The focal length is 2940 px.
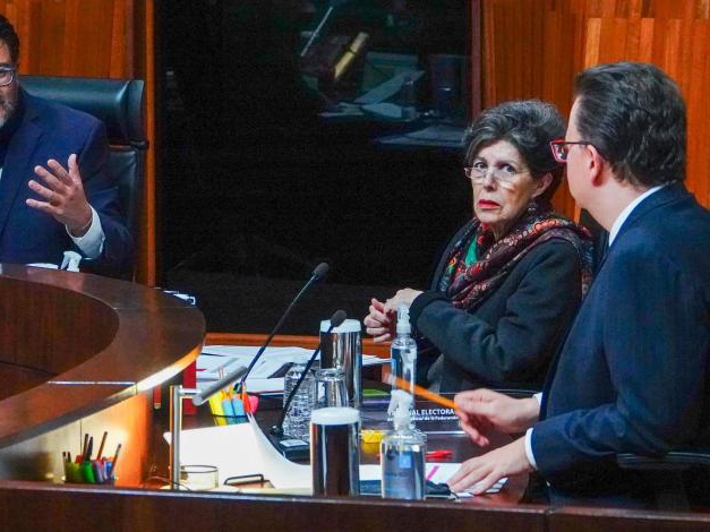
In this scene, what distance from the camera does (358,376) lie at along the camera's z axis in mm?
5314

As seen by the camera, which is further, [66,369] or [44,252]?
[44,252]

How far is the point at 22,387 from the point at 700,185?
4.39 m

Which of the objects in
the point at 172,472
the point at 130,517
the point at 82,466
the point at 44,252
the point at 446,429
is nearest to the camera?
the point at 130,517

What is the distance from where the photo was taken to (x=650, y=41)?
9.45m

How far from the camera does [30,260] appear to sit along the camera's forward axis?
7.29 meters

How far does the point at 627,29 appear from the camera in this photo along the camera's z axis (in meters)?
9.50

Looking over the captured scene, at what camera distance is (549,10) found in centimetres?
975

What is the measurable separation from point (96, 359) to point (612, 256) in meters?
0.72

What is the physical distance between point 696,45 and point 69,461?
626 cm

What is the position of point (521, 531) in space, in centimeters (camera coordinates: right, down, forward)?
(14, 23, 255)

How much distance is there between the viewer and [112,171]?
25.3ft

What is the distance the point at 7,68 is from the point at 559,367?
11.0 feet

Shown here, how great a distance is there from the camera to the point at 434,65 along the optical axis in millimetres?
9852

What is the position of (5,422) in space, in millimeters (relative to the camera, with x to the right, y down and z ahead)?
(-377, 169, 3170)

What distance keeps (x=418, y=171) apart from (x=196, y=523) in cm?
742

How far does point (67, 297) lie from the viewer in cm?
529

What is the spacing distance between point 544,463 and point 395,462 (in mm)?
352

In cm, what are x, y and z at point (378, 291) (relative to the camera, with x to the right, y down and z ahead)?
(8, 9, 1038)

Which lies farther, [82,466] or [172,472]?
[172,472]

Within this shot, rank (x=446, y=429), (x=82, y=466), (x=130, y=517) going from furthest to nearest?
(x=446, y=429)
(x=82, y=466)
(x=130, y=517)

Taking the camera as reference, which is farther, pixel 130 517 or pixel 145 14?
pixel 145 14

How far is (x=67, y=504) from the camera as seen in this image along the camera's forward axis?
2.71 m
